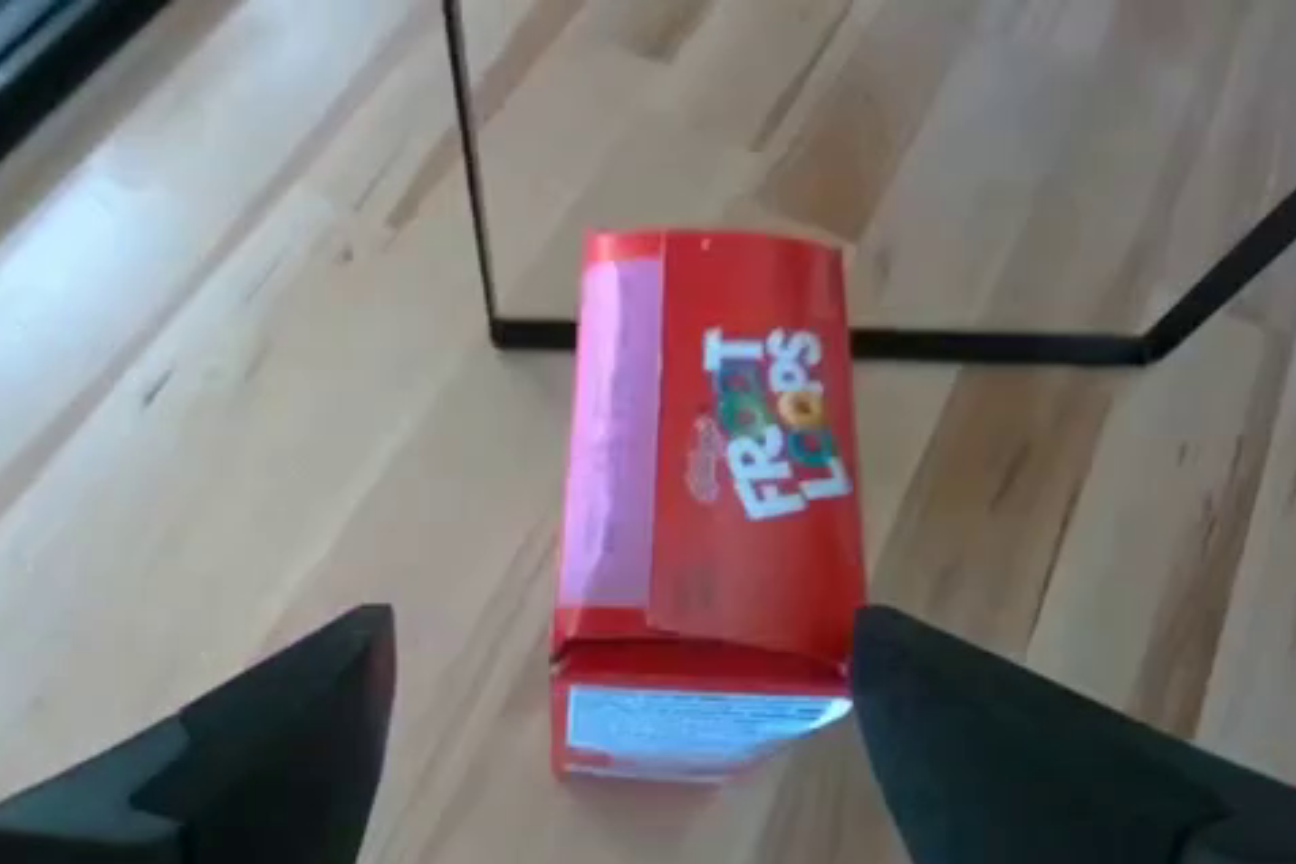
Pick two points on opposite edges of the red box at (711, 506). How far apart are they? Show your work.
True size ≈ 3.9 cm
Endpoints: (566, 497), (859, 516)
Size in the image = √((859 − 566)² + (516 − 497)²) = 294 px
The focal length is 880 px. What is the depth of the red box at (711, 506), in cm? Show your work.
Distance = focal length × true size ÷ size in the image = 880 × 3.9 ÷ 294 = 11.7 cm
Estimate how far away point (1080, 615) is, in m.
0.235
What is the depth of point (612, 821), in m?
0.215
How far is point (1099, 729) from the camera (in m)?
0.073
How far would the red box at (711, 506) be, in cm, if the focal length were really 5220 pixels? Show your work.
Distance = focal length × true size ÷ size in the image = 5220 × 3.9 ÷ 294 = 69.2 cm
